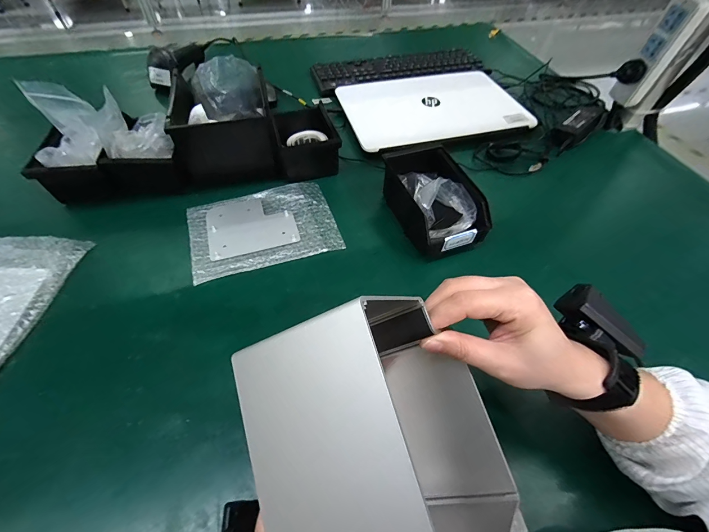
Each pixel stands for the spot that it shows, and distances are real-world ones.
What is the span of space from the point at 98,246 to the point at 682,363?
0.910 meters

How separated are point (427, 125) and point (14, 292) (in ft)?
2.442

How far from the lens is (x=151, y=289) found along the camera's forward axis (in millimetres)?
461

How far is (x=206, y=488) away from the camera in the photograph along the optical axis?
321 mm

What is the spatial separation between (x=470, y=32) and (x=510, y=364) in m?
1.059

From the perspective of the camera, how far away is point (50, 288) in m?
0.439

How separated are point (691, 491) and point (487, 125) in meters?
0.626

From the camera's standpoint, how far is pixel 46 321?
421mm

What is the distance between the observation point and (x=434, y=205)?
0.515 metres

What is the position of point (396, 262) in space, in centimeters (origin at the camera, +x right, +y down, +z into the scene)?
(6.0, -0.6, 47.2)

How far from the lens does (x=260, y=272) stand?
1.525ft

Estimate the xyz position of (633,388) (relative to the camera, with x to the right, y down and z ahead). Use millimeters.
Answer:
(210, 92, 245)

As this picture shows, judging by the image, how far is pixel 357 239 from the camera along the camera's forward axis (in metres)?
0.498

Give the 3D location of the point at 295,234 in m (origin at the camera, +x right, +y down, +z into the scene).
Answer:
(-0.092, -0.050, 0.507)

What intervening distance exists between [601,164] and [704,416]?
54.3 cm

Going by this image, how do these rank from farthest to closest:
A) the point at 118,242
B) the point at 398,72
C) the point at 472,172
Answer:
the point at 398,72 > the point at 472,172 > the point at 118,242

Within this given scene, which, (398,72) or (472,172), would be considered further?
(398,72)

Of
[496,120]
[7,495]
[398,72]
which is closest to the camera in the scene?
[7,495]

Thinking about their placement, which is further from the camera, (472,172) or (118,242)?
(472,172)

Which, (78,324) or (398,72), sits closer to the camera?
(78,324)

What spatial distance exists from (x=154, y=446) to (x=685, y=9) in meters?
0.965

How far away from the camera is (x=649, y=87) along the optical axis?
0.610m

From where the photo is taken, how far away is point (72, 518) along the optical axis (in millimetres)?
306
